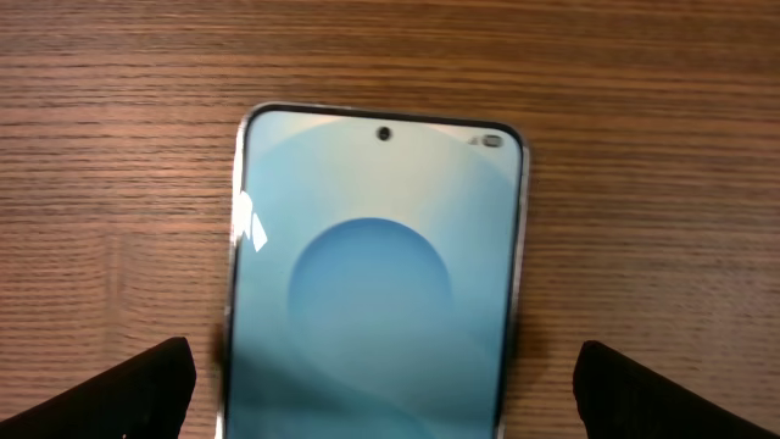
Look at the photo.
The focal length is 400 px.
(1) Find the depth of the phone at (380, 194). Answer in a sentence.
Solution: The distance from the camera to the phone is 103 millimeters.
(2) Are you pointing at the phone closely enough that the miss is under 20 millimeters? Write 1 for yes and 0 for no.
Solution: 0
